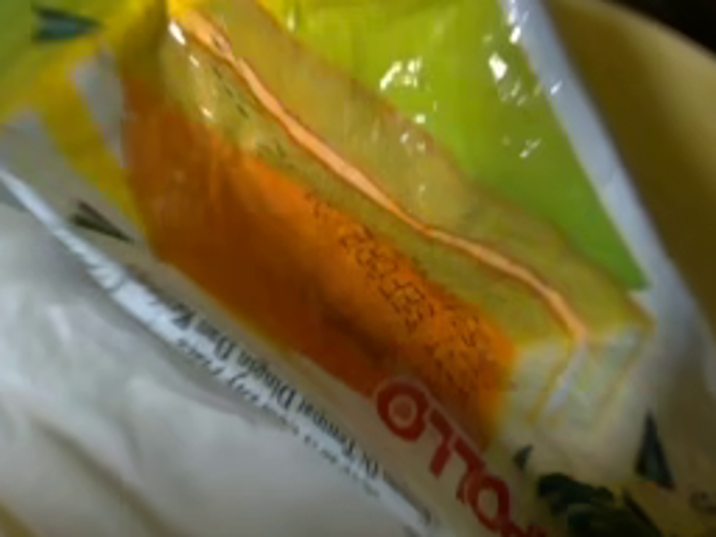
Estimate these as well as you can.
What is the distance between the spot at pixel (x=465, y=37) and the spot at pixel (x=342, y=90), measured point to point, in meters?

0.013

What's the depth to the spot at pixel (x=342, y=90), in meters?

0.094

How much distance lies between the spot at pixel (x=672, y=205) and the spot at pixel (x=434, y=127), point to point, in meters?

0.030

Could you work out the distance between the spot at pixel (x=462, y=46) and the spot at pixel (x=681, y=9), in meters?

0.034

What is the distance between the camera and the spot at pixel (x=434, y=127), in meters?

0.094

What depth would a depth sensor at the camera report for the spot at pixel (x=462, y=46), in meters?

0.094

